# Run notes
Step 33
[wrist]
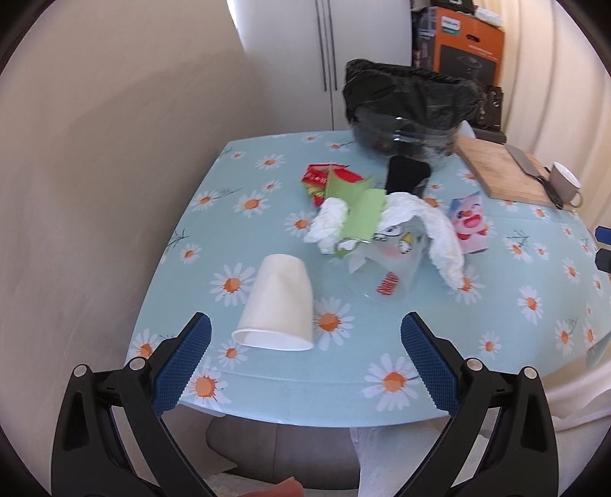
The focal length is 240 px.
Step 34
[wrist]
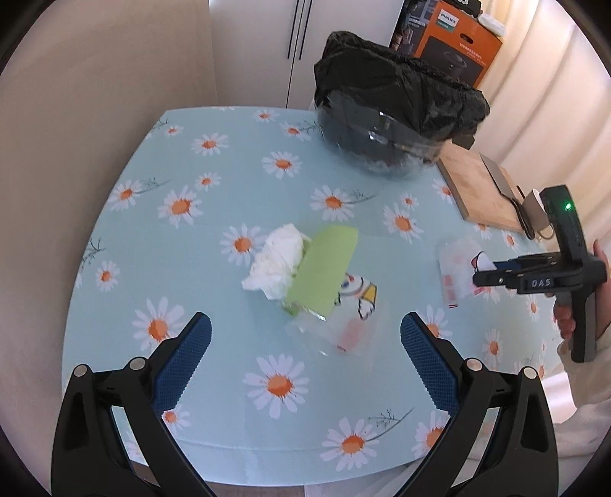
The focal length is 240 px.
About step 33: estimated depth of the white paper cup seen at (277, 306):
21 cm
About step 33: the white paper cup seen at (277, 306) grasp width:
7 cm
